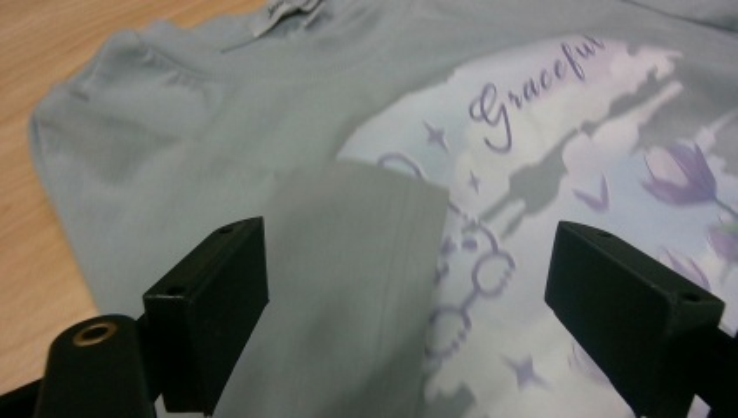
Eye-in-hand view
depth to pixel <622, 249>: 78 mm
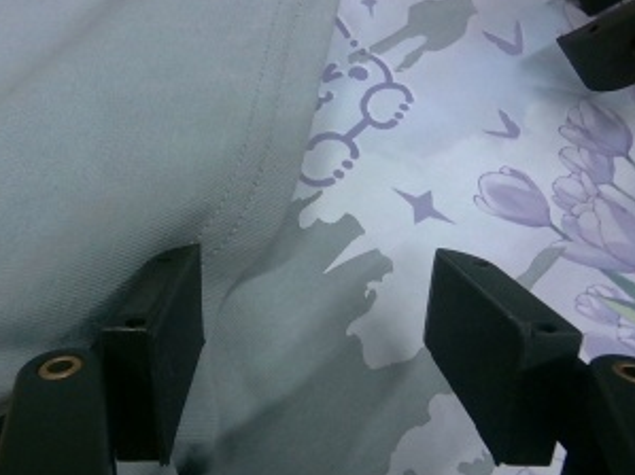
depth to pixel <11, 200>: 81 mm
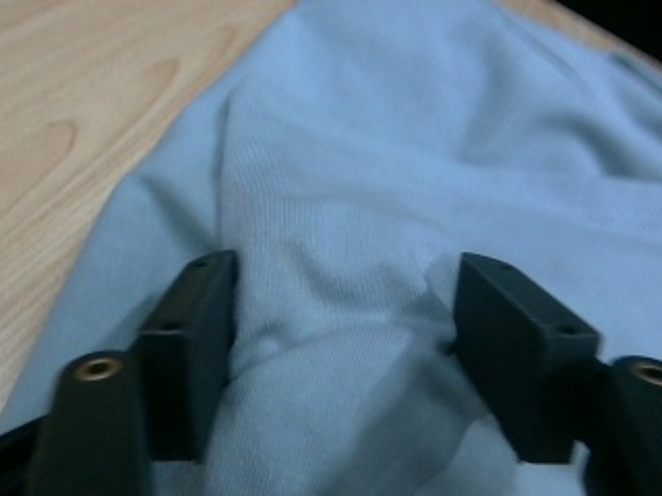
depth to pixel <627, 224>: 145 mm
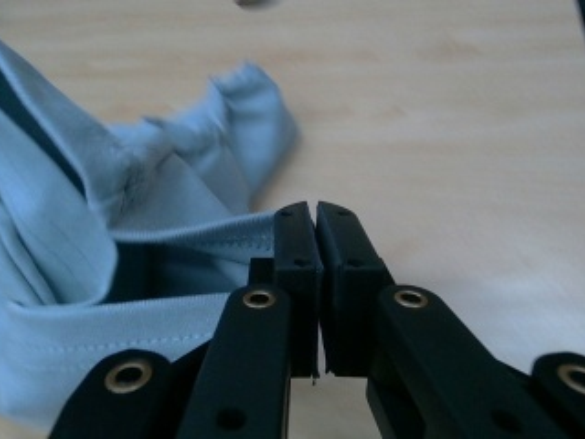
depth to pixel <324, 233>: 100 mm
